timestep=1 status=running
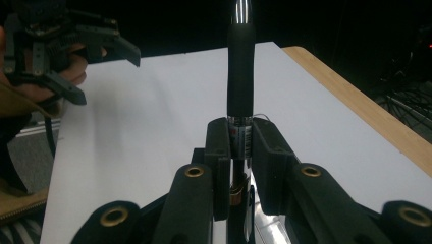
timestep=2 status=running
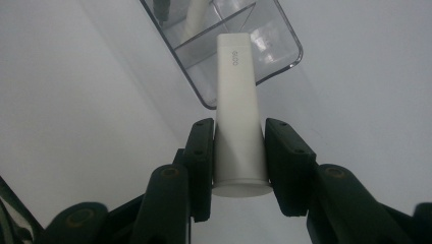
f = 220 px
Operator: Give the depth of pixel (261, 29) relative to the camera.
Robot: ~14.3 cm.
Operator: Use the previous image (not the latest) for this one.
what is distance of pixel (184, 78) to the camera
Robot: ~46.0 cm.
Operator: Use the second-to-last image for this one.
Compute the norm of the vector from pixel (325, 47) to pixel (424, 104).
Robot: ~91.7 cm.
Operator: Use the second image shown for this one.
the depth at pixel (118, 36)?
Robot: ~20.5 cm.
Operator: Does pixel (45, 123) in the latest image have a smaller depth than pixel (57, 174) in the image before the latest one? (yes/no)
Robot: Yes.
